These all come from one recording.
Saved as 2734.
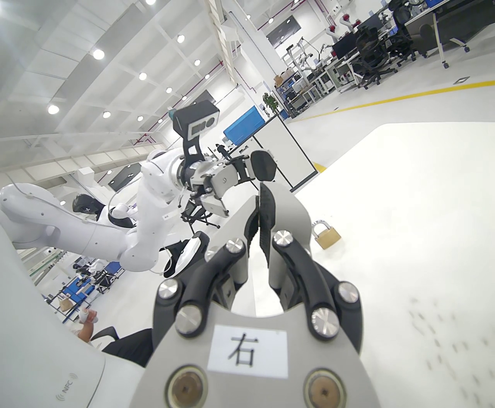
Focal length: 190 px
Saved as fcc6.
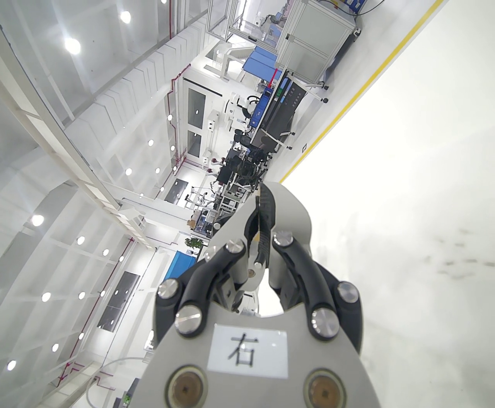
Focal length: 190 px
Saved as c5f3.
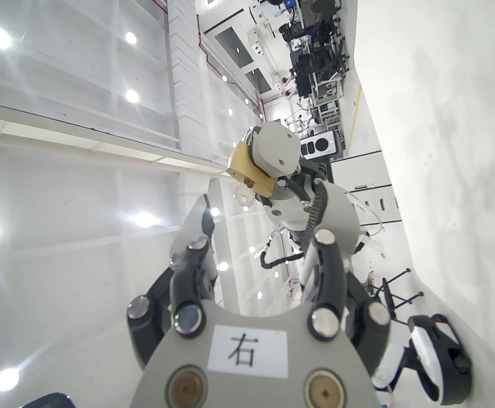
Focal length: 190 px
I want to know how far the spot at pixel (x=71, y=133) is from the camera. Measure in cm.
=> 201
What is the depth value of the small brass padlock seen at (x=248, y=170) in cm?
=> 21
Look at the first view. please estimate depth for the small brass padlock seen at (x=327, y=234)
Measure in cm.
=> 37
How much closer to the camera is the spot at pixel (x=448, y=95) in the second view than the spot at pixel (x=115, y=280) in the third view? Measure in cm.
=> 250
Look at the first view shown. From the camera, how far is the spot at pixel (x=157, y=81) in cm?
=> 570
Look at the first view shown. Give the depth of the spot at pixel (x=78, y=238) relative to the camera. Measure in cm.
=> 44
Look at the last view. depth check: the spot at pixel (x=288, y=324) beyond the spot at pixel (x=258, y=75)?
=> No
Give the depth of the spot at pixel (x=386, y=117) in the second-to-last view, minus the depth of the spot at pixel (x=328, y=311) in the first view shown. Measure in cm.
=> 22
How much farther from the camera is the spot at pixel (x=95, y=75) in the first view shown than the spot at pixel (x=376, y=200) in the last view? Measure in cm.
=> 204
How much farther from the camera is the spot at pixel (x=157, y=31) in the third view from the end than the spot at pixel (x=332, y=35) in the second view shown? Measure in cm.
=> 186
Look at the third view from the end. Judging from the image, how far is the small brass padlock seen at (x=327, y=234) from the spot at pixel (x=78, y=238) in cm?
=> 60
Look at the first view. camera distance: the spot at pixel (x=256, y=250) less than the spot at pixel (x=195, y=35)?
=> Yes
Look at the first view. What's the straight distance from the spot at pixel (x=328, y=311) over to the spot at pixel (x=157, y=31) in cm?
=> 620
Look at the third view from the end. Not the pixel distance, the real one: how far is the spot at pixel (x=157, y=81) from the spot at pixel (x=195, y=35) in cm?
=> 177
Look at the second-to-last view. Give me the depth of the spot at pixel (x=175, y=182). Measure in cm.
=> 679
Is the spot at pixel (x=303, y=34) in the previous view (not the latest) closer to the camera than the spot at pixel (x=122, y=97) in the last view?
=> Yes
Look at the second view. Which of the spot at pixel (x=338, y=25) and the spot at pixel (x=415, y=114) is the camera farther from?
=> spot at pixel (x=338, y=25)
